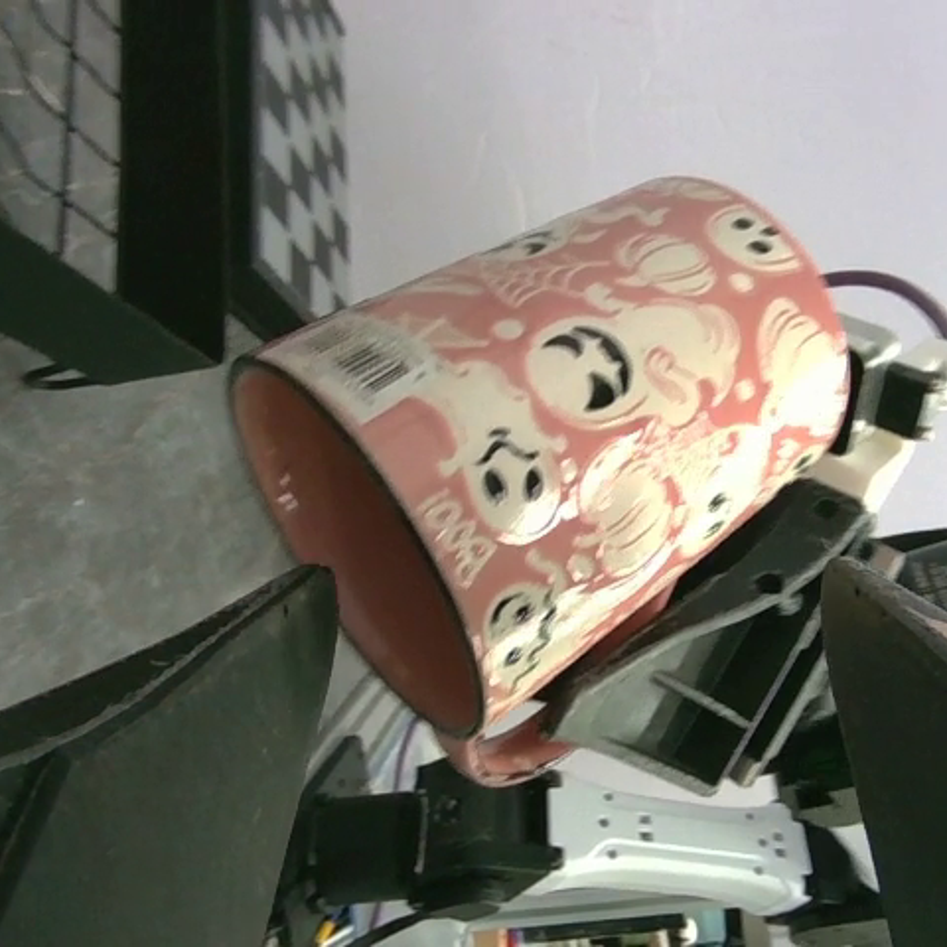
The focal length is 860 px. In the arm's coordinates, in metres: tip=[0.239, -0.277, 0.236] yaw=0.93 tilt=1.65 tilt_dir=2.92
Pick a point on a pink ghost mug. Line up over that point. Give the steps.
Pink ghost mug: pixel (527, 425)
Going straight down, the gripper lands at: (566, 584)
Error right in the picture ~ -0.027 m
Error up in the picture ~ 0.010 m
Picture right, in the arm's axes = (cos(yaw), sin(yaw)) = (cos(0.93), sin(0.93)) = (0.598, 0.802)
Picture up, in the arm's axes = (-sin(yaw), cos(yaw)) = (-0.802, 0.598)
Move = error right * picture right + error up * picture up = -0.027 * (0.598, 0.802) + 0.010 * (-0.802, 0.598) = (-0.024, -0.016) m
Target = tip + move = (0.239, -0.277) + (-0.024, -0.016) = (0.215, -0.293) m
Length of the move = sqrt((-0.024)**2 + (-0.016)**2) = 0.029 m
Lined up to begin with (within 0.02 m)? 0.029 >= 0.02, so no
